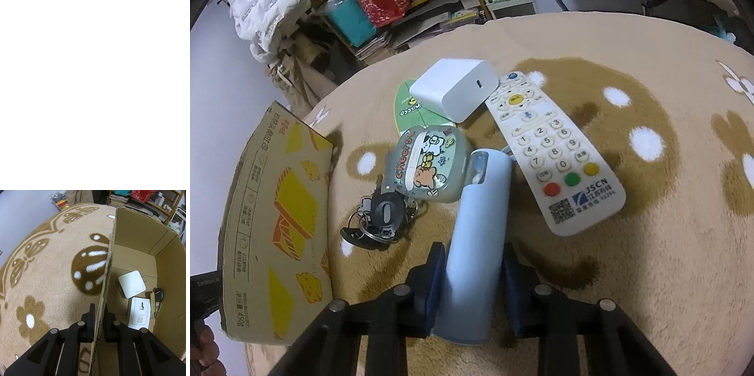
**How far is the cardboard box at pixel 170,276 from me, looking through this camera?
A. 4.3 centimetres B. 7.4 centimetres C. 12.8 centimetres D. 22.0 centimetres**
C

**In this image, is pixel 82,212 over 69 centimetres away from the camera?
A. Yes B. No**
B

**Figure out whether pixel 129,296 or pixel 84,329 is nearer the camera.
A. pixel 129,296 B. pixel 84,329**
B

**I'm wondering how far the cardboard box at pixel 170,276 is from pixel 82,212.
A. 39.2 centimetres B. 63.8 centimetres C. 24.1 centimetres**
A

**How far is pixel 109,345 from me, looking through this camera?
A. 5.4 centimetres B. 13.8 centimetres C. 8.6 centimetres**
B

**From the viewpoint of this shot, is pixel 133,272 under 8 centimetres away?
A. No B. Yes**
A

